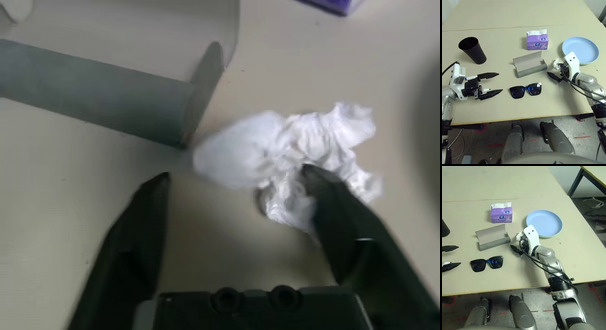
From the lens, the white tissue wad near (296, 151) is about 5.1 in away.
The estimated depth of point (139, 240) from the camera is 3.5 in.
Ranking point (283, 226) and point (120, 298) by depth, the farther comes out as point (283, 226).
Going straight from point (118, 12) to point (283, 226) covers 7.3 in.
